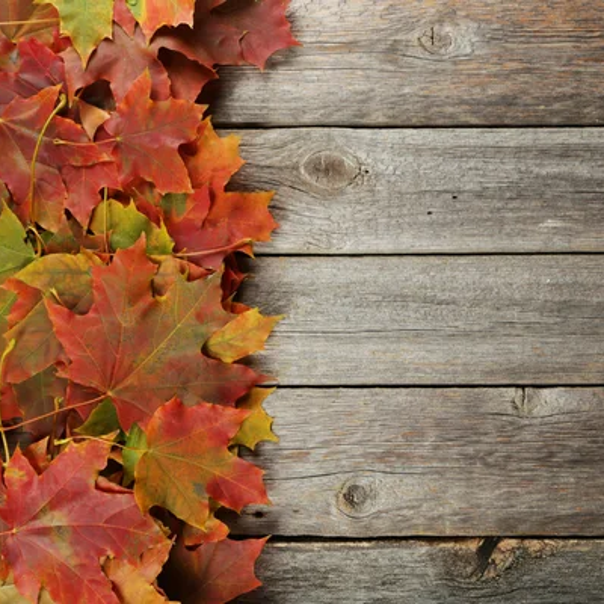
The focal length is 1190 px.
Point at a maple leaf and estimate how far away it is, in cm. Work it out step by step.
Pixel: (148, 340)
Edge pixels: (49, 302), (254, 384)
Span in the image = √((254 − 49)² + (384 − 302)²) = 221 px
Real span ≈ 14.3 cm
Distance from the camera = focal length × real span ÷ span in the image = 1190 × 14.3 ÷ 221 = 77.0 cm
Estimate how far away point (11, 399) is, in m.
0.79
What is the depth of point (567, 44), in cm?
85.4
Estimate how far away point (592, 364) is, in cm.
85.6
